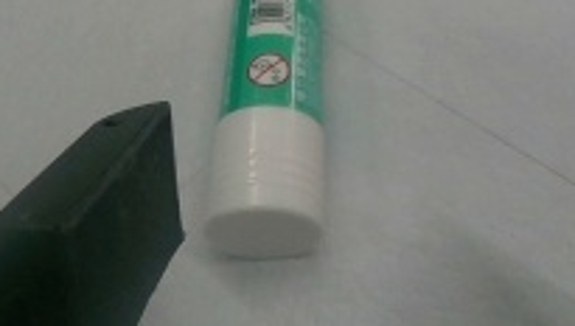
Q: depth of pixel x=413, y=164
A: About 15.1 centimetres.
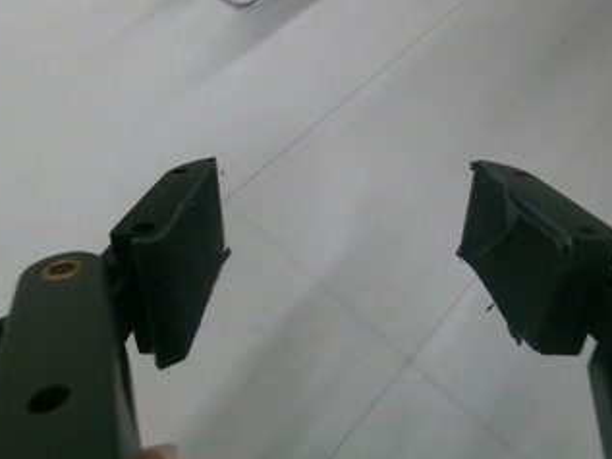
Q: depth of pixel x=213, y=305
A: About 15.1 centimetres.
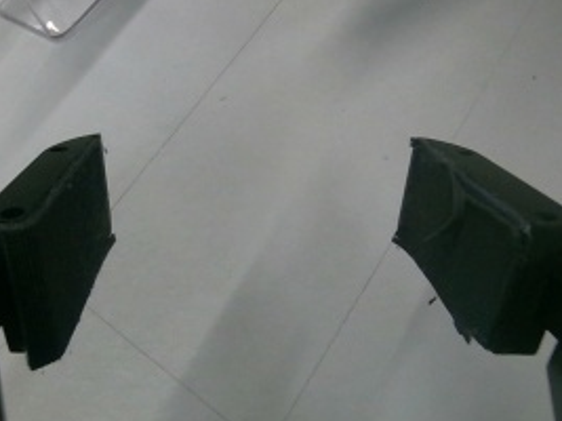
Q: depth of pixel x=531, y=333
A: About 8.6 centimetres.
